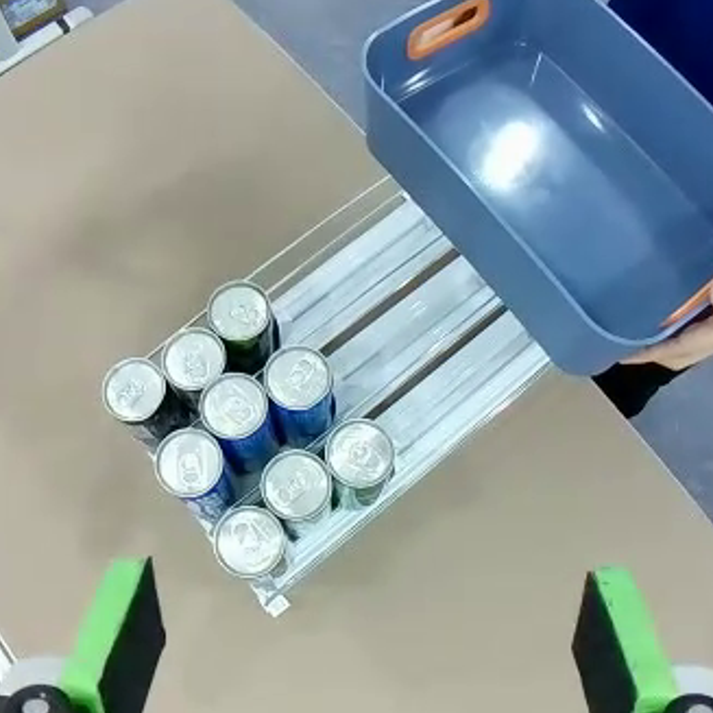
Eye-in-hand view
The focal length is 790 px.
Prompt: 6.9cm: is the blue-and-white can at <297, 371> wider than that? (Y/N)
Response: N

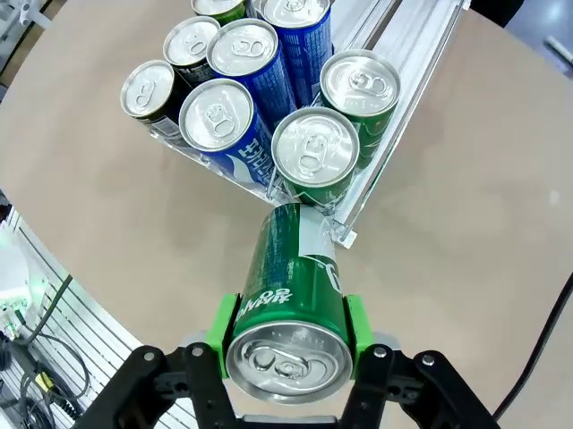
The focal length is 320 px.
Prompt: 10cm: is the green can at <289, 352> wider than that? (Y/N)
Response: N

